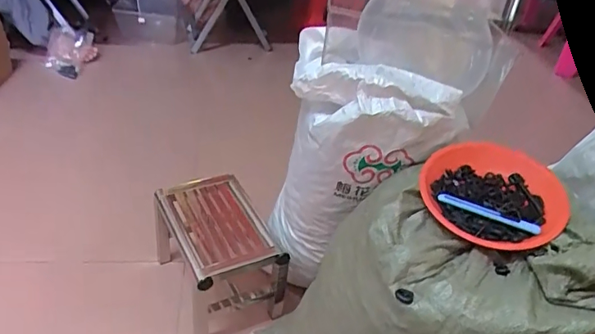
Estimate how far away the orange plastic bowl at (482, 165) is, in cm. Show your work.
Edges: (419, 172), (568, 222)
True size ~ 22.1 cm
Size in pixels = sqrt((568 - 419)**2 + (222 - 172)**2) = 157 px
Focal length ~ 500 px
Depth = focal length * true size / size in pixels = 500 * 22.1 / 157 = 70.4 cm
